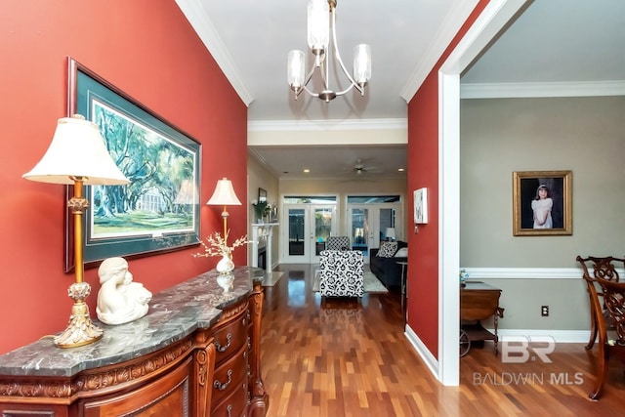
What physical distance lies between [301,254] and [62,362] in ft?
28.8

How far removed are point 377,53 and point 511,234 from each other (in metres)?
2.57

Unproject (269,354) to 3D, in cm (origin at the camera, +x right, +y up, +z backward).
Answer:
(-46, -155, -303)

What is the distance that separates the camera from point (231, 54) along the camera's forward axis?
8.68 ft

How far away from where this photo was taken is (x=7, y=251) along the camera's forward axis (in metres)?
0.87

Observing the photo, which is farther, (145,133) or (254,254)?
(254,254)

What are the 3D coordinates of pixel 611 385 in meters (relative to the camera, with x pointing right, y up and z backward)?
(2.58, -1.52, -2.45)

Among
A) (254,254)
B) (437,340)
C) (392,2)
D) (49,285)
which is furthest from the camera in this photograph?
(254,254)

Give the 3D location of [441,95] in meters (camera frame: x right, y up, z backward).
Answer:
(1.13, 0.99, -2.49)

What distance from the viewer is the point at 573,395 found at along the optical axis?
233 cm

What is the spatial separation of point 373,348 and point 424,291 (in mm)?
885

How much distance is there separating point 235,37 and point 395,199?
25.7 ft

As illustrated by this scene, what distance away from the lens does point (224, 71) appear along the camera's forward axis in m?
2.70

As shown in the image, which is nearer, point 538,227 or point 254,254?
point 538,227

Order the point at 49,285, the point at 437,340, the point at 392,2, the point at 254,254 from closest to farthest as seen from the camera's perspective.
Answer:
the point at 49,285 → the point at 392,2 → the point at 437,340 → the point at 254,254

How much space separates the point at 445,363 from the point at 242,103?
133 inches

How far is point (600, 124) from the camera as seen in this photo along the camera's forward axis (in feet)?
10.9

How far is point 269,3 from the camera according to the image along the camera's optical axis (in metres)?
2.02

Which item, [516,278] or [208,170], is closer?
[208,170]

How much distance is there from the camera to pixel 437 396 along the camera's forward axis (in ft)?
7.59

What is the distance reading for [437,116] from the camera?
2.58m

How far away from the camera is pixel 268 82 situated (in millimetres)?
3186

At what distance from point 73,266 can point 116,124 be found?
644 millimetres
